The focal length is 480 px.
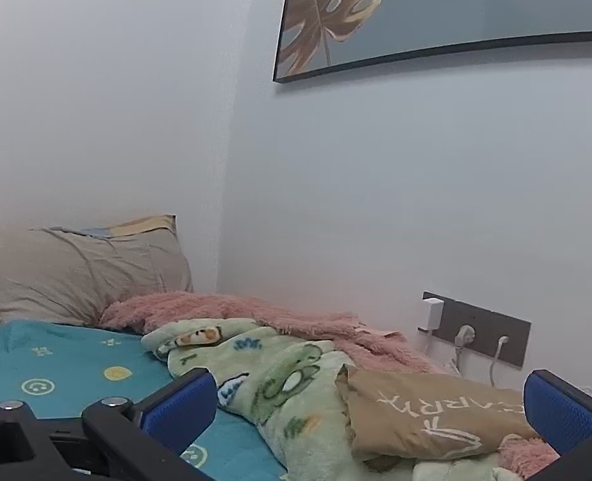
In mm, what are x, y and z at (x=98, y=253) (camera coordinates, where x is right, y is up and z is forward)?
(-590, -35, 1339)

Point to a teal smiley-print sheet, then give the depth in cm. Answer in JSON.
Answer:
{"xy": [15, 389], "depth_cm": 83.4}

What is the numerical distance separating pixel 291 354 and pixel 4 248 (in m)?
0.911

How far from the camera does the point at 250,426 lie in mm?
856

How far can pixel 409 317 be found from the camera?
101.0 centimetres

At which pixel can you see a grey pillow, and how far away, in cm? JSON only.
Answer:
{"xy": [73, 274], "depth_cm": 126.6}

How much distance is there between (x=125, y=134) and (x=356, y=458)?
1.317 m

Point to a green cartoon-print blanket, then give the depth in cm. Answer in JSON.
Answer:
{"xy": [291, 389], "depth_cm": 76.9}

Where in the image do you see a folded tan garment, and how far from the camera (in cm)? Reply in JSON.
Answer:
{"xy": [425, 421], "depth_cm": 52.0}

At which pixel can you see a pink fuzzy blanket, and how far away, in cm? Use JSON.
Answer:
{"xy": [265, 312], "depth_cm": 112.0}

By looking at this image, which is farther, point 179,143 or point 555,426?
point 179,143

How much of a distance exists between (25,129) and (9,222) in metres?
0.290

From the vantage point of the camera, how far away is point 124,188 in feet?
5.006

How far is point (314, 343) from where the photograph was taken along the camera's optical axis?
92.7 centimetres

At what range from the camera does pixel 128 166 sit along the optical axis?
1.524m

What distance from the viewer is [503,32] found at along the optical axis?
805mm

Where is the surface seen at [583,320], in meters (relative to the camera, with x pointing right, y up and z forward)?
(0.482, -0.135, 0.696)

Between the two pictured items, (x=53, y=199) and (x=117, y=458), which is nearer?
(x=117, y=458)

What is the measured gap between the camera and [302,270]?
1.332 metres

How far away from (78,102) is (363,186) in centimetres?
97.0

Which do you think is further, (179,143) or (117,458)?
(179,143)

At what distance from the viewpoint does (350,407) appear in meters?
0.573
